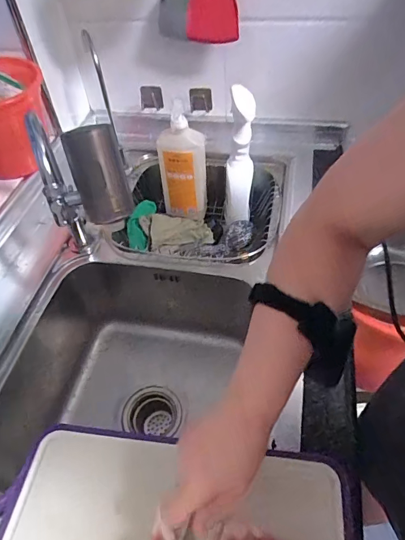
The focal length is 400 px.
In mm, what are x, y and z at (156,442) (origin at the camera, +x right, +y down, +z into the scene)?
(-54, 204, 478)

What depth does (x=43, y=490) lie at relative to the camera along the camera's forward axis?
17.80 inches

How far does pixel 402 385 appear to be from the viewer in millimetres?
522

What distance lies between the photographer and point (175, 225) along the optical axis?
784mm

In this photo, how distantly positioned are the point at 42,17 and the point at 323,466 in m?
0.849

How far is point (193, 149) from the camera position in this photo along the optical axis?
2.269ft

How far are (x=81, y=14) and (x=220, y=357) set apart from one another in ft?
1.999

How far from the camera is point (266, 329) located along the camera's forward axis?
368 millimetres

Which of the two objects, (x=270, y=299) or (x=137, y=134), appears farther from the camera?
(x=137, y=134)

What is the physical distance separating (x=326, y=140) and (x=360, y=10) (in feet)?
0.822

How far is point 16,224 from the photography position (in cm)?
66.5

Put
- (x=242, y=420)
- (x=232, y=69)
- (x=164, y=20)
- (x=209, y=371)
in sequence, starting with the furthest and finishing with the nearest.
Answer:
(x=209, y=371), (x=232, y=69), (x=164, y=20), (x=242, y=420)

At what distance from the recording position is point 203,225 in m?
0.804

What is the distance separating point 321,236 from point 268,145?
1.595ft

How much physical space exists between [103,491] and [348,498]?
10.55 inches

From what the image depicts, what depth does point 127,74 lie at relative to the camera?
0.729m

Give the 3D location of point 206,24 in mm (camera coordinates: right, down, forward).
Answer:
(6, -349, 575)

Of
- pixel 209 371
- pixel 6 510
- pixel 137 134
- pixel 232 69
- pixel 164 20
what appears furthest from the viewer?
pixel 137 134

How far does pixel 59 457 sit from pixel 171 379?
29.2 centimetres

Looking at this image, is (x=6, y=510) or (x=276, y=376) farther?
(x=6, y=510)

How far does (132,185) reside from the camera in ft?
2.638

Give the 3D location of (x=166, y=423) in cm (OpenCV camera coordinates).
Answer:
(-6.6, 28.2, 74.3)

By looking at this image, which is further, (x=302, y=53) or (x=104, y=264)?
(x=104, y=264)
